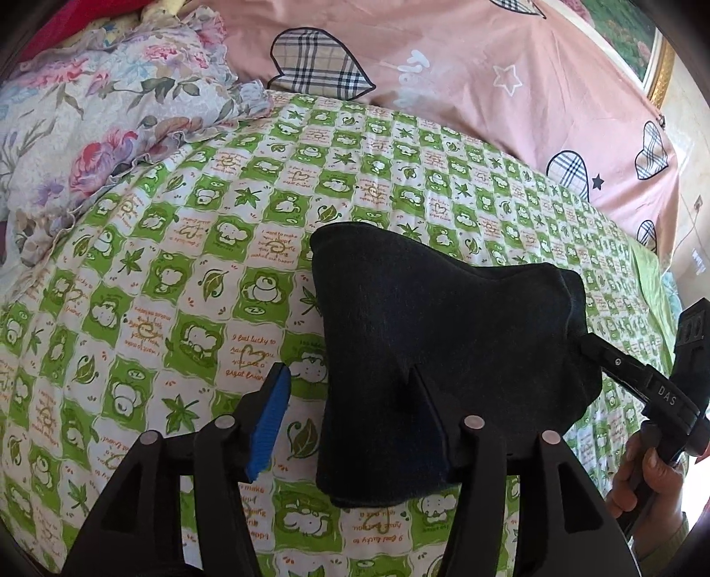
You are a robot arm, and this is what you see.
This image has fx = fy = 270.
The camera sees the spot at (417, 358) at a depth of 13.2 centimetres.
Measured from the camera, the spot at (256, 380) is 15.0 centimetres away.
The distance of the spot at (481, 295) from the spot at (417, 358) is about 6.2 centimetres.
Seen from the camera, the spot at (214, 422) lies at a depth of 7.1 centimetres.
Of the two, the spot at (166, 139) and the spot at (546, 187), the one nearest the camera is the spot at (166, 139).
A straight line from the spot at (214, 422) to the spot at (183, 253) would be 15.6 centimetres long.
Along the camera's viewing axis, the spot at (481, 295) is 15.5 centimetres out.
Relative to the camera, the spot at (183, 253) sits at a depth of 18.0 centimetres.
